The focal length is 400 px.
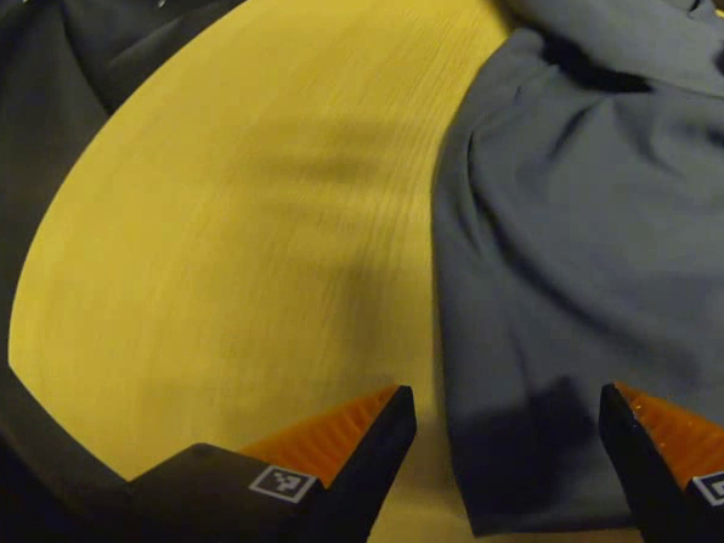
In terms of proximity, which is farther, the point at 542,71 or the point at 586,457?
the point at 542,71

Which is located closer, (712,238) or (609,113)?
(712,238)

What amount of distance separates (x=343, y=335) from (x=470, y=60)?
233 mm

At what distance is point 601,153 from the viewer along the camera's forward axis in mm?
186

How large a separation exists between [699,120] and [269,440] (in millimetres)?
289

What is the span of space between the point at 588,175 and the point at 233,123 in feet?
0.802

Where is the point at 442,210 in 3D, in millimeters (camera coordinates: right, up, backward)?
(41, 35, -193)

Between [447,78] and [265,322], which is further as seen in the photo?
[447,78]

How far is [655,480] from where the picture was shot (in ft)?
0.227

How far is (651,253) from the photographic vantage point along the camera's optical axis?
6.19 inches

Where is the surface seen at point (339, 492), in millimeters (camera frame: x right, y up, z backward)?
(-12, -64, -86)

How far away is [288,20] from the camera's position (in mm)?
324

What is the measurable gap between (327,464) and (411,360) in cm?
7.8

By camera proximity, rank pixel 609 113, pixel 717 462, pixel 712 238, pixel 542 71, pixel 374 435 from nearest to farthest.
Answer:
pixel 717 462, pixel 374 435, pixel 712 238, pixel 609 113, pixel 542 71

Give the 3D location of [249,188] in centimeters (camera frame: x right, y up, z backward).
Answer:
(-7.1, 5.2, -22.6)

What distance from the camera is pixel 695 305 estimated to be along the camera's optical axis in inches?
5.48

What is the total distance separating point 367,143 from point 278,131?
0.066m

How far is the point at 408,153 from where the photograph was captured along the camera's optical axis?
21.2 centimetres

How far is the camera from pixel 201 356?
195 mm

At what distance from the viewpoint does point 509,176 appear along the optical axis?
198mm

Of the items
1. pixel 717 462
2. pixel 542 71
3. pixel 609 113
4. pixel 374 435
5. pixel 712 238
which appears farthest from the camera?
pixel 542 71

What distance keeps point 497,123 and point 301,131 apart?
0.416 ft

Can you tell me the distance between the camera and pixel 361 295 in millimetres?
183
